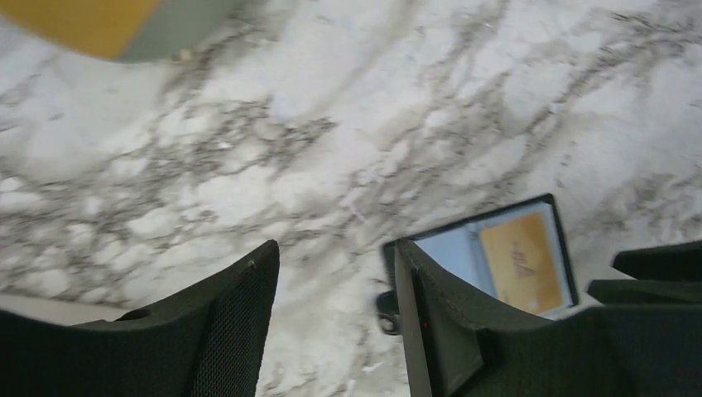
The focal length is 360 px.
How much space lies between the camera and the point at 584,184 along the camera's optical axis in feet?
1.03

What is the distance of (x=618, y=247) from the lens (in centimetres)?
32.2

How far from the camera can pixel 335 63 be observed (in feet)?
0.95

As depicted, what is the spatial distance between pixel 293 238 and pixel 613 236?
0.29 metres

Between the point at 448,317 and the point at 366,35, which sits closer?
the point at 448,317

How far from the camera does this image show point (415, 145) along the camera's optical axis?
0.30 metres

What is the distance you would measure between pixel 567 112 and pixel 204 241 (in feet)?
1.07

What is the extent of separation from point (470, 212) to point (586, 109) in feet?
0.45

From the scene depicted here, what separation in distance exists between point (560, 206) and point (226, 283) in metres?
0.31

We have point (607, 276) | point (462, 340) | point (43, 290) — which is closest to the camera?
point (462, 340)

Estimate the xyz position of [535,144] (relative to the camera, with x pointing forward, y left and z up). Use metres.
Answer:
(0.309, -0.157, 0.051)

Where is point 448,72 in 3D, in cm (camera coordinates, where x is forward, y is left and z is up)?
(29.8, -7.8, 10.9)

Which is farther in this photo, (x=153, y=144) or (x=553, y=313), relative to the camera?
(x=553, y=313)

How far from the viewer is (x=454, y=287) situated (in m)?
0.09

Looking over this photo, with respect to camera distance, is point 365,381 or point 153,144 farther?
point 365,381

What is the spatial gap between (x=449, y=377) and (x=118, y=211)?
0.29 m

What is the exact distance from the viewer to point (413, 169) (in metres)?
0.30

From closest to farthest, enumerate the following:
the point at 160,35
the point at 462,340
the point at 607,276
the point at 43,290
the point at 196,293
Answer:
the point at 462,340 → the point at 196,293 → the point at 160,35 → the point at 43,290 → the point at 607,276

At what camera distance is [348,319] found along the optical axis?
0.995 ft

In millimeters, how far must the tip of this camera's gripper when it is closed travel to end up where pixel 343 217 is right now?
148

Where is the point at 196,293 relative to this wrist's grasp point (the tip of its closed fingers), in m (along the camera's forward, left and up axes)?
(-0.059, 0.033, -0.004)

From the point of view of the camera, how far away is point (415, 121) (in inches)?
11.74

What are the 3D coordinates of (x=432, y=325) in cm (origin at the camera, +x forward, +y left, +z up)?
(8.7, -1.9, -3.0)

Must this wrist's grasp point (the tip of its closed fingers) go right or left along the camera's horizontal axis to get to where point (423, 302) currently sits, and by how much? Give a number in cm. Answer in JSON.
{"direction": "right", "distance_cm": 2.6}

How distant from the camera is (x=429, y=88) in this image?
0.30 meters

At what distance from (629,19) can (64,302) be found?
20.77 inches

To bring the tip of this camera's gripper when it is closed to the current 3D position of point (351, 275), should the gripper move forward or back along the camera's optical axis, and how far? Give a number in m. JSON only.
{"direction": "forward", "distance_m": 0.152}
